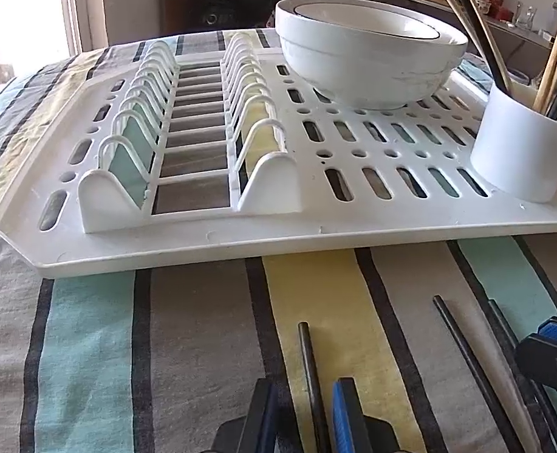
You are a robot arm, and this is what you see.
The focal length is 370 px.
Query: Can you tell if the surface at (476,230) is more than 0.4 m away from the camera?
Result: no
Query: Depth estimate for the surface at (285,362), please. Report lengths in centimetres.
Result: ~13.3 cm
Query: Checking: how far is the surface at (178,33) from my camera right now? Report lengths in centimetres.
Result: ~141.6 cm
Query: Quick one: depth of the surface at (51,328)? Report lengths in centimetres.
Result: ~13.9 cm
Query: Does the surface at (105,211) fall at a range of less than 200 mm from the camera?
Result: yes
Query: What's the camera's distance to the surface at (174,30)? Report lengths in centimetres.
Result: ~139.0 cm
